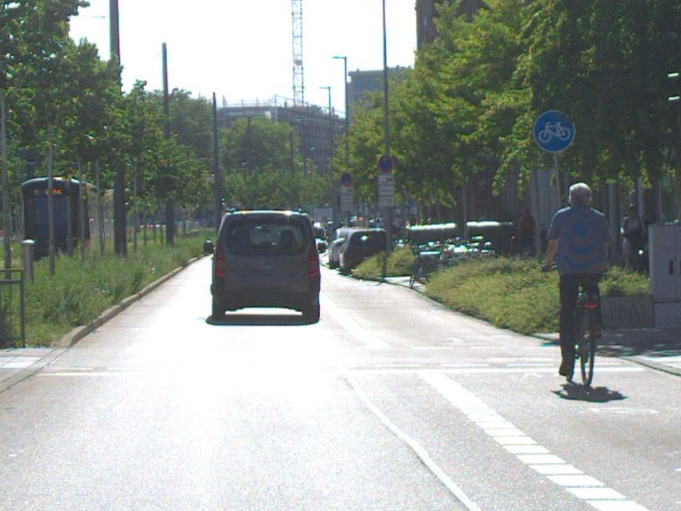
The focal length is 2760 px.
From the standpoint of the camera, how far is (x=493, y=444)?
60.7 ft

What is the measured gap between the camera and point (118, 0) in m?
41.3

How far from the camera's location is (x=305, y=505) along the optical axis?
1455 centimetres

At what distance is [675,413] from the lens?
70.0ft

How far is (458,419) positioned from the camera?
67.2ft

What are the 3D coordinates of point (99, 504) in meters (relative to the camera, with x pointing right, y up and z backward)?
(-1.27, -1.31, -14.58)

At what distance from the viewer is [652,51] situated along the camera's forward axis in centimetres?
4141

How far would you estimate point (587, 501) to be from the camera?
1481 cm

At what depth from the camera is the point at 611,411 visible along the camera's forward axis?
21.6 metres

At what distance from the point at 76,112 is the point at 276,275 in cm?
785

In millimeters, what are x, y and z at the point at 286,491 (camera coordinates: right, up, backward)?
(-296, -1286, -15181)

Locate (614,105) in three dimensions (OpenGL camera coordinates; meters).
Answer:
(3.91, 2.12, -39.46)

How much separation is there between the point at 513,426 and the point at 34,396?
5.25 meters

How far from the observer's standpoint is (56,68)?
165 feet

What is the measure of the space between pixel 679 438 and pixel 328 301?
26246 mm
